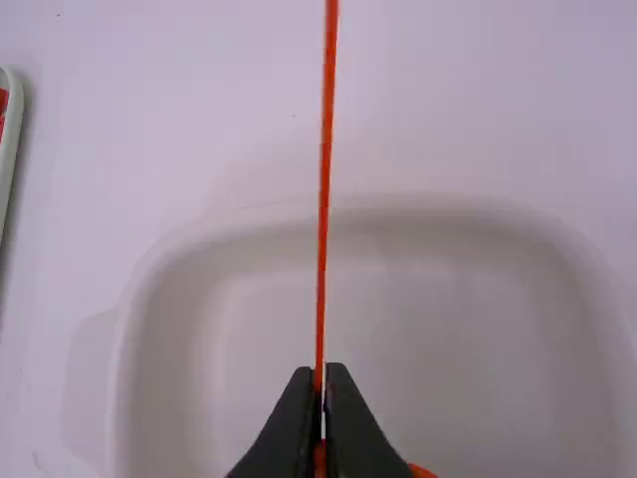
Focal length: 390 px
Comparing the surface at (543, 33) and the surface at (279, 38), the smaller distance from the camera belongs to the surface at (543, 33).
The surface at (490, 377) sits 16.3 cm from the camera.
The photo places the surface at (573, 272) at a depth of 13.6 cm.
The surface at (55, 380) appears at a camera distance of 21.5 cm.
The z-distance from the camera to the surface at (482, 183) is 18.5 cm.
The camera's distance to the surface at (215, 175) comes out to 22.0 cm.
